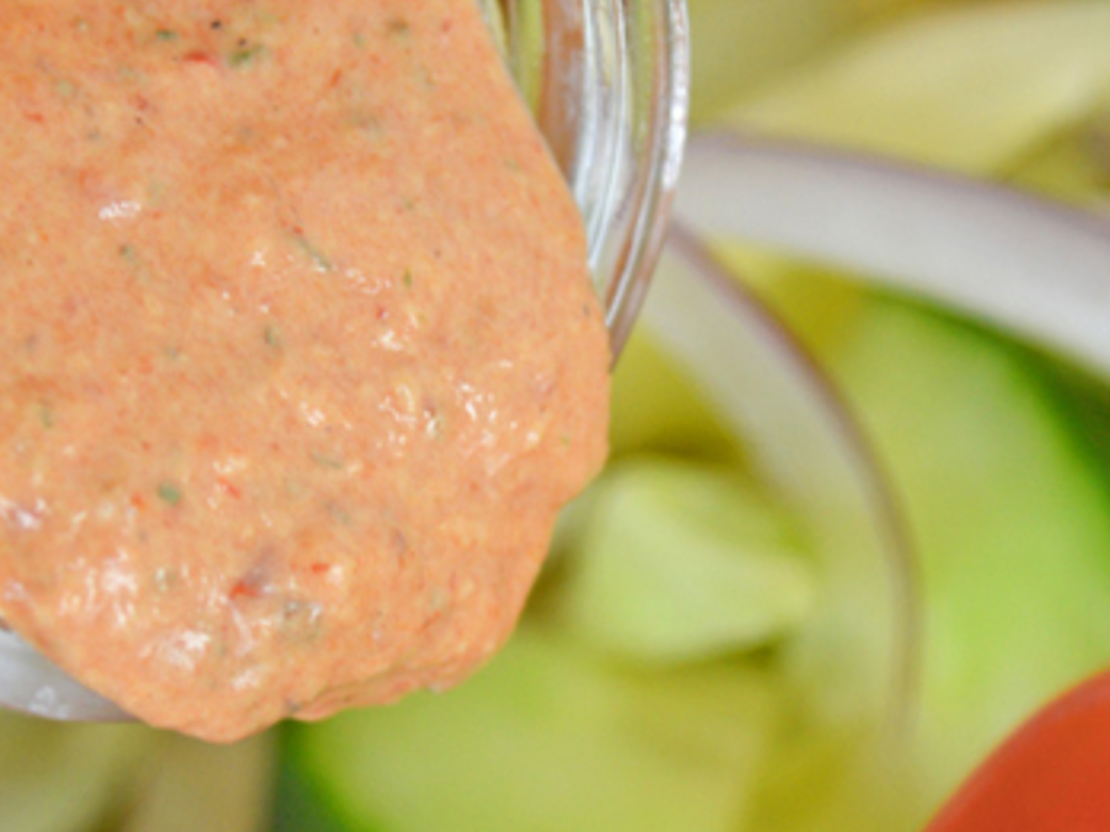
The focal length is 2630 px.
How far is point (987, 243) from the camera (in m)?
0.148
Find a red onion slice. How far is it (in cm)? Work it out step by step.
Location: (805, 476)
Edges: (696, 138), (901, 737)
Apparent size = sqrt((901 - 696)^2 + (737 - 138)^2) = 633 px
Real size: about 3.7 cm
Distance = focal length * real size / apparent size = 2630 * 3.7 / 633 = 15.4 cm
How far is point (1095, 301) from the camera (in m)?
0.143
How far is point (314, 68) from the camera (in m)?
0.115
